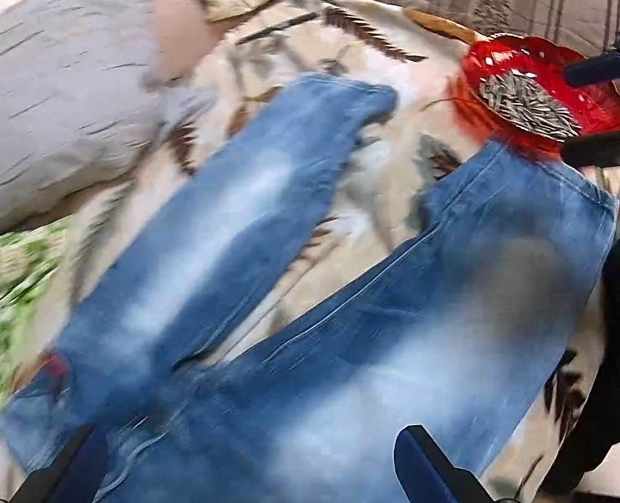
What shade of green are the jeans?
They aren't green; they're blue.
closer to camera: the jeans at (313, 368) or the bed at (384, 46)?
the jeans
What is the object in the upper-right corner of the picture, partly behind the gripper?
It is a shiny red dish holding a pile of small greyish pieces.
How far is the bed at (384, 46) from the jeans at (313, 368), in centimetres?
46.9 cm
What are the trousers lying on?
The trousers are lying on a cream-coloured cloth with a leaf pattern.
